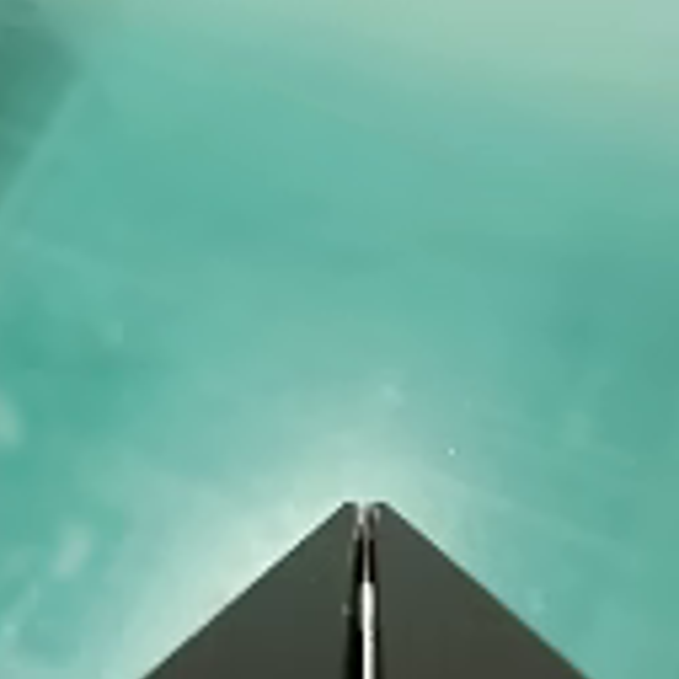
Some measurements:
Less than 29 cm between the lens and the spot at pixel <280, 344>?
nope
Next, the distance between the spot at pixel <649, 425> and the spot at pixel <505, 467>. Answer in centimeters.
It comes to 5.7 cm.
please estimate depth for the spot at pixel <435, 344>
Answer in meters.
The spot at pixel <435, 344> sits about 0.503 m away.
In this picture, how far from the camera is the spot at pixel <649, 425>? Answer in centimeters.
Its depth is about 47.2 cm.
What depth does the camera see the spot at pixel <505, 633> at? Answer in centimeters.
Around 12.4 cm.
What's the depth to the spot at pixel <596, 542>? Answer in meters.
Its depth is about 0.463 m.
